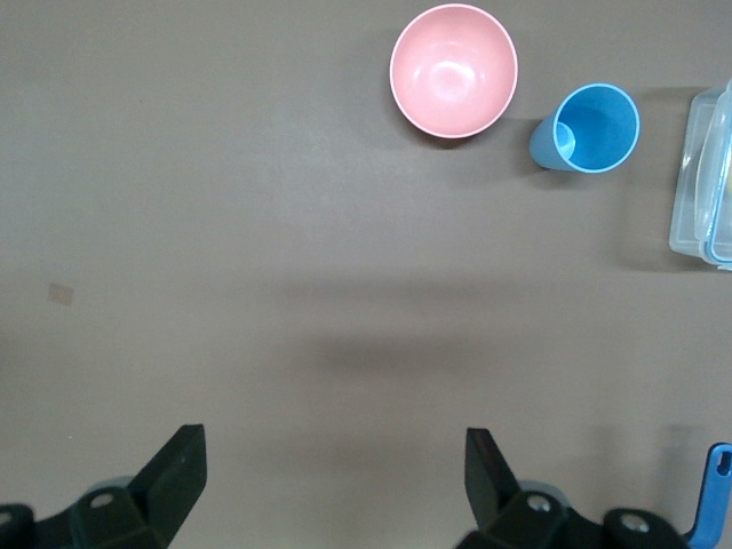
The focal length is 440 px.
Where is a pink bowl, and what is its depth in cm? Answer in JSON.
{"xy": [453, 71], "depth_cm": 50.3}
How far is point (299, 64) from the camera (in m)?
0.516
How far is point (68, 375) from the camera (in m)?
0.570
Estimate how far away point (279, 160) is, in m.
0.532
